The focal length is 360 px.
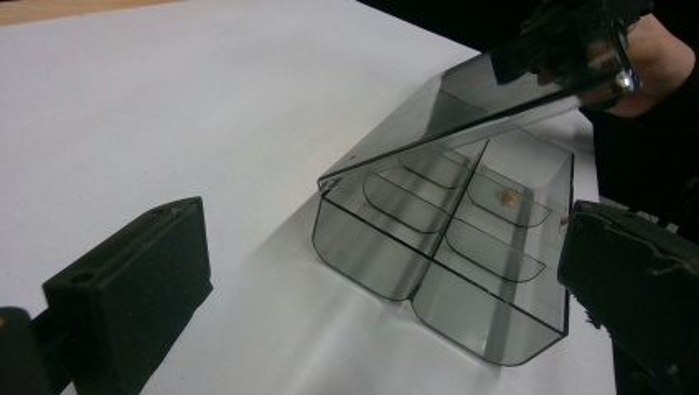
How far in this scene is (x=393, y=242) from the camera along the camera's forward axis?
16.5 cm

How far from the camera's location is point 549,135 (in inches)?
15.68

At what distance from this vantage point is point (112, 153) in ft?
0.733

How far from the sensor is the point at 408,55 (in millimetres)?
476

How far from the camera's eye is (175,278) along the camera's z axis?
0.242 ft

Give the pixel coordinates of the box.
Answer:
[445,264]

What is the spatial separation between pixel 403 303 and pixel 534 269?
8.3cm

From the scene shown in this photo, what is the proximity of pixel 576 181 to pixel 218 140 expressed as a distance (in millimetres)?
321

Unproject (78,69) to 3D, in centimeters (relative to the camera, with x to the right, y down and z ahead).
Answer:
(-21.4, -10.1, 28.0)

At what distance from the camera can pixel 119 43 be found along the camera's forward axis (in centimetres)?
32.3

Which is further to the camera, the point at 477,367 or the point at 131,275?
the point at 477,367

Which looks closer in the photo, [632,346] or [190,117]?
[632,346]

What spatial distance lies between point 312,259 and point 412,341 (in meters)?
0.068

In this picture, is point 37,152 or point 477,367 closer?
point 477,367

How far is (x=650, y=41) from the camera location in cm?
28.0

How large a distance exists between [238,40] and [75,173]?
24.4 cm

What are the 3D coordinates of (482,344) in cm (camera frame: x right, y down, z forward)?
(6.4, 7.1, 17.3)

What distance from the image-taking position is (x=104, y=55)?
30.5 cm
